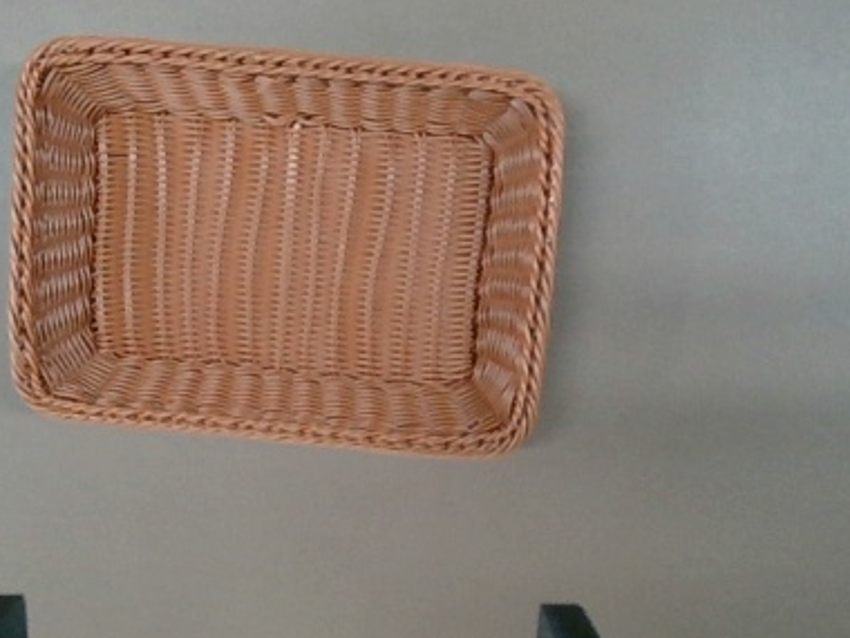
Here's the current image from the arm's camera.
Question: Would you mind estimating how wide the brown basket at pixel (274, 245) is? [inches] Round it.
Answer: Looks like 10 in.

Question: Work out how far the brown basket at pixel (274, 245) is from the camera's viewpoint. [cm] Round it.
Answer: Maybe 61 cm.

